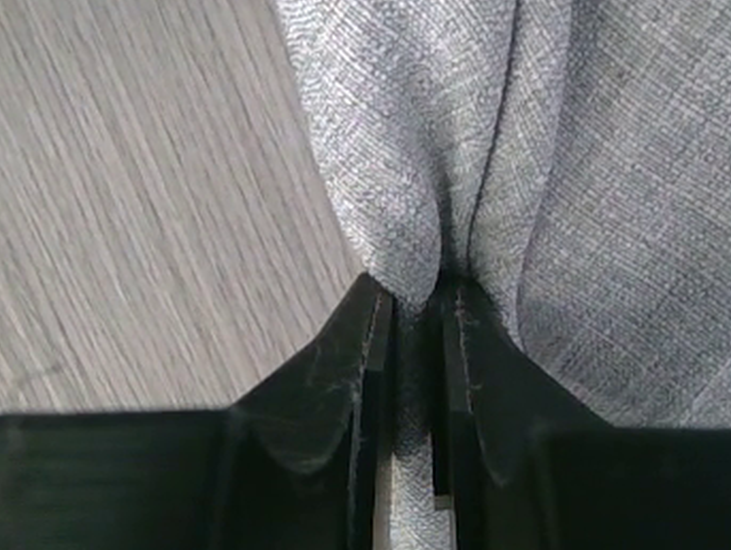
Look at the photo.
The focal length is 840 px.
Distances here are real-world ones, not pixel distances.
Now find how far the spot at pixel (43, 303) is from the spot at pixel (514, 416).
136 millimetres
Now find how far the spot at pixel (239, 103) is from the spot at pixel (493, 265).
56 millimetres
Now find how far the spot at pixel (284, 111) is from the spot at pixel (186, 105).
20 millimetres
